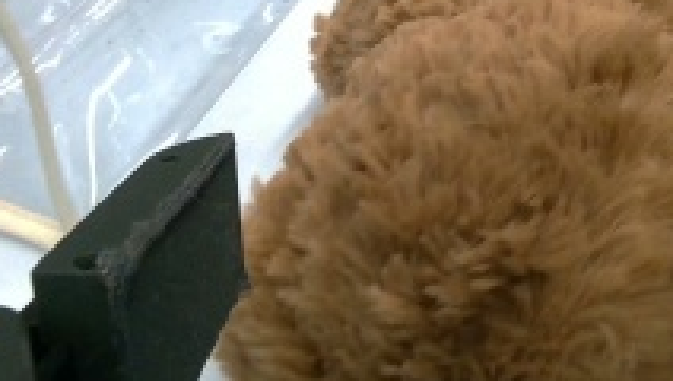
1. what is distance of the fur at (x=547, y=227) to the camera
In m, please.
Around 0.117 meters
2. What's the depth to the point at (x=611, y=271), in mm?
Around 114 millimeters
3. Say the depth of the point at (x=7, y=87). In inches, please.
Around 13.3 inches
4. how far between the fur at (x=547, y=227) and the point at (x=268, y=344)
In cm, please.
Around 7.0 centimeters
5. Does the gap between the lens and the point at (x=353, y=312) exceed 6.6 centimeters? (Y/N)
Y
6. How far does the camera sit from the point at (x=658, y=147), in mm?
Around 116 millimeters
